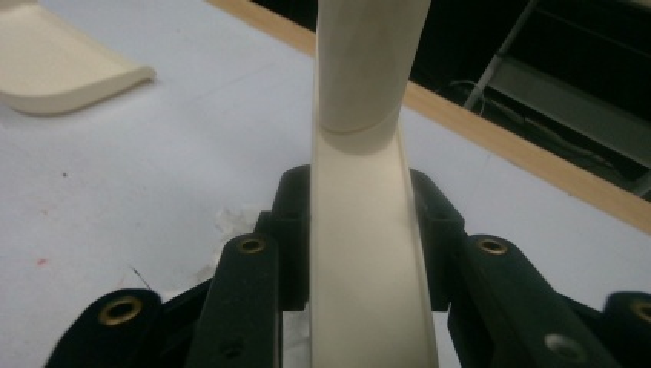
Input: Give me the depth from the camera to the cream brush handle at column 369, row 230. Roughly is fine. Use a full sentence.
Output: The cream brush handle at column 369, row 230 sits 0.08 m from the camera.
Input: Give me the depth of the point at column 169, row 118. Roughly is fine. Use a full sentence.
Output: The point at column 169, row 118 sits 0.27 m from the camera.
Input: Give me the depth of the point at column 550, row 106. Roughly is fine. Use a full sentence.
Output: The point at column 550, row 106 sits 1.39 m from the camera.
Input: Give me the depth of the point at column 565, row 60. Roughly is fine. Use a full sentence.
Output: The point at column 565, row 60 sits 1.28 m from the camera.
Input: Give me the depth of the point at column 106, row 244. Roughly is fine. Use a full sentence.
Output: The point at column 106, row 244 sits 0.19 m from the camera.
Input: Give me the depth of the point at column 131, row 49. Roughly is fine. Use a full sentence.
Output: The point at column 131, row 49 sits 0.32 m from the camera.
